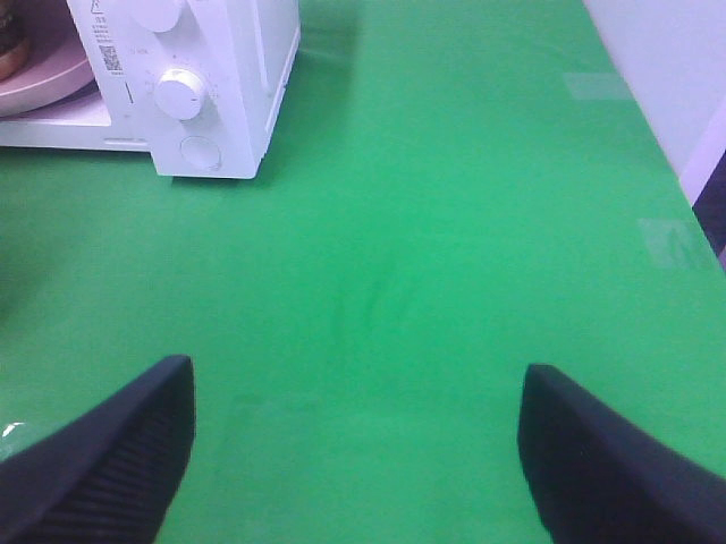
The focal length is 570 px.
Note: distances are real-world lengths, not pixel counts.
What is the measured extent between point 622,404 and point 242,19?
395mm

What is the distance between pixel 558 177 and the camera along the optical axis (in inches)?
21.51

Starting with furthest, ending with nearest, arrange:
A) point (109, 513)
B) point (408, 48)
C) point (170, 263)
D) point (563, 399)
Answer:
point (408, 48)
point (170, 263)
point (563, 399)
point (109, 513)

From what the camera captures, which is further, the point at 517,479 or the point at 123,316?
the point at 123,316

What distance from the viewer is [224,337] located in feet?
1.390

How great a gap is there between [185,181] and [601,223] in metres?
0.385

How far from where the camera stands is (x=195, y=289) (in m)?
0.455

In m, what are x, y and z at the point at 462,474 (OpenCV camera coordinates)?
(0.061, 0.138, 0.354)

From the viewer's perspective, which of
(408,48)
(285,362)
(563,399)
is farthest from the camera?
(408,48)

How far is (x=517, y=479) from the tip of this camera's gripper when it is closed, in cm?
27.2

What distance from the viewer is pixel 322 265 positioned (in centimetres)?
47.2

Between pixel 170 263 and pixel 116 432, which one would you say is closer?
pixel 116 432

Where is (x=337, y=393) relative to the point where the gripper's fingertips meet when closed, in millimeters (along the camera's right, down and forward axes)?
(-18, 67, 271)

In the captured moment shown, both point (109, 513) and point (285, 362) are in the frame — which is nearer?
point (109, 513)

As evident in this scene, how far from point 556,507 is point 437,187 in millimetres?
448

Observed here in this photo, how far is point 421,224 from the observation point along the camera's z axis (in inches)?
19.86

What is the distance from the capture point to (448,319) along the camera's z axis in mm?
434

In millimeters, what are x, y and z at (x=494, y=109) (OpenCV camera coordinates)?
(143, -157, 626)

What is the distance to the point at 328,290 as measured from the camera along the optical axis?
45.3 cm

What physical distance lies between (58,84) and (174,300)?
25.4 centimetres

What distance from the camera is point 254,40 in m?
0.487

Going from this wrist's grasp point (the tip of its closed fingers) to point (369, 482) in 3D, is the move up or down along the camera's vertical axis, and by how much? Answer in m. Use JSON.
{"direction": "down", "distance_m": 0.110}

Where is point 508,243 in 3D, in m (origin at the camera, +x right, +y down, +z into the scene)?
(0.125, -0.007, 0.488)

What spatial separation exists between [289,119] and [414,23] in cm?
26.7

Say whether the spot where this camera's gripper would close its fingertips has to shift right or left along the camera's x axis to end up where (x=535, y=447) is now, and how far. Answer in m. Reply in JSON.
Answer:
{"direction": "right", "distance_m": 0.034}

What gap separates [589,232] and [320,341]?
254 mm

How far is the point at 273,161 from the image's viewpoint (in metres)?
0.566
